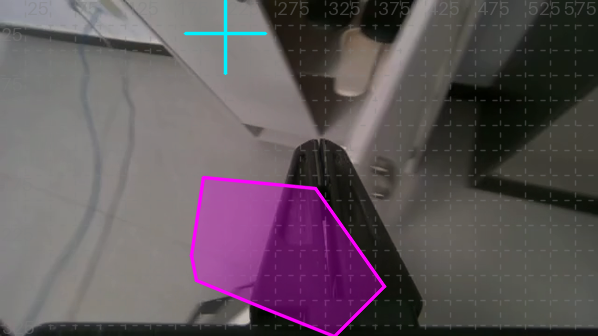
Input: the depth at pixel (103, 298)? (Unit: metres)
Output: 1.25 m.
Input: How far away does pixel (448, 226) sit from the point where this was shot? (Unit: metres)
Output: Looks like 0.99 m.
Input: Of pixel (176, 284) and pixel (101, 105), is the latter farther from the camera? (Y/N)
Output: Y.
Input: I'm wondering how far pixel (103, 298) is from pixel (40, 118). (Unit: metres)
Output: That's roughly 1.04 m.
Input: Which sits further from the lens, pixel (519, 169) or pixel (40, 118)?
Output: That would be pixel (40, 118).
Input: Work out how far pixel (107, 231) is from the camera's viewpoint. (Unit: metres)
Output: The camera is 1.32 m from pixel (107, 231).
